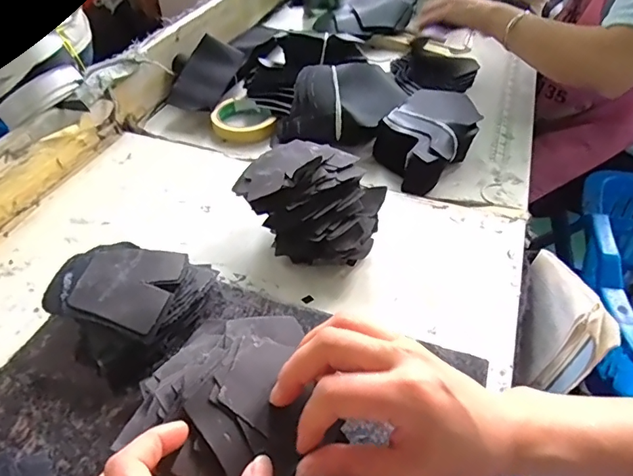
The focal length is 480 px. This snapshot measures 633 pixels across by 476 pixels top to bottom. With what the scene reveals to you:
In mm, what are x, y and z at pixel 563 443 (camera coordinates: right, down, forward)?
(138, 114, 270)

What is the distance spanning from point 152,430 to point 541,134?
857mm

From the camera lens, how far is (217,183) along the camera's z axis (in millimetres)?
584

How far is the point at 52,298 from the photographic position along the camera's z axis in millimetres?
381

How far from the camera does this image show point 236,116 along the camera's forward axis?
0.715m

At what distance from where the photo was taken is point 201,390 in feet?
0.933

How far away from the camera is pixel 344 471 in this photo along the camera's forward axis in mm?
265

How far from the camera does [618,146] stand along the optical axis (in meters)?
0.834

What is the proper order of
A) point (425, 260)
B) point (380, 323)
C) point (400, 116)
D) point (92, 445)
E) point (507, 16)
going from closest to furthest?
point (92, 445) → point (380, 323) → point (425, 260) → point (400, 116) → point (507, 16)

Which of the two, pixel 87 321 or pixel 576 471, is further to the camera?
pixel 87 321

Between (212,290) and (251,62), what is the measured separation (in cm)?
51.6

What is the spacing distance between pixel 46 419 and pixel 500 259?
1.398 feet

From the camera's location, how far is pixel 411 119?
0.616 m

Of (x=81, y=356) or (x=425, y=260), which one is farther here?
(x=425, y=260)

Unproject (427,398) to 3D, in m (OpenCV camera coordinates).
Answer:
(0.057, 0.083, 0.250)

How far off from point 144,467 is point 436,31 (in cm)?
74.1

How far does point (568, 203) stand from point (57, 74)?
0.987 m

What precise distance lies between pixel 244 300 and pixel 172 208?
7.35 inches

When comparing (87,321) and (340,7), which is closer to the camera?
(87,321)

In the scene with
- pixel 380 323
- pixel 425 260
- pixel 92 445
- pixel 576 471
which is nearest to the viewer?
pixel 576 471

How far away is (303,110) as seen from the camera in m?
0.632

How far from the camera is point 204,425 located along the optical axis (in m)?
0.275

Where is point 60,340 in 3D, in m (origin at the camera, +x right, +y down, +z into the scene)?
(-0.210, 0.084, 0.397)
